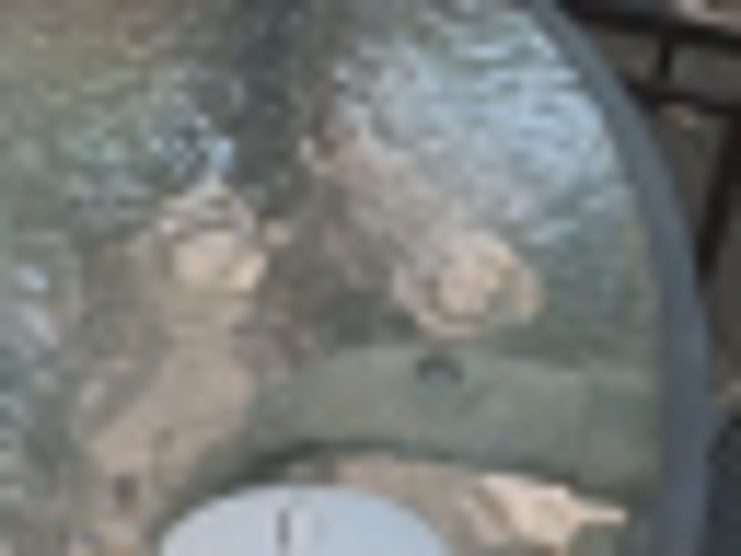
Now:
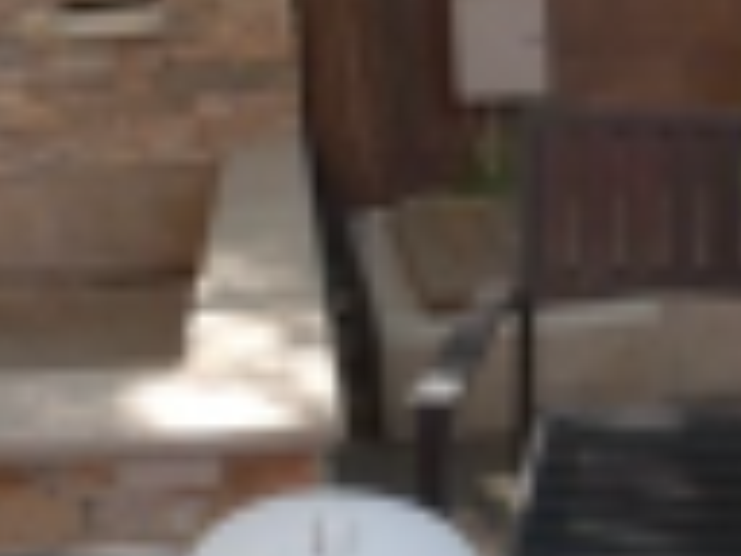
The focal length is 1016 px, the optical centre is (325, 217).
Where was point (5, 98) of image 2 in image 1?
out of view
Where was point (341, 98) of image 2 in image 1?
out of view
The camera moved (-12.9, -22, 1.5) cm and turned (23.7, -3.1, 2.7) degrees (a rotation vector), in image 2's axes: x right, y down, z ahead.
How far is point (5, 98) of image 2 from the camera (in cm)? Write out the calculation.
Match in image 1: out of view, so can't triangulate
Depth by eye ≈ 319.1 cm
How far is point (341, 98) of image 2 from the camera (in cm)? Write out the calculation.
Match in image 1: out of view, so can't triangulate
Depth by eye ≈ 313.6 cm
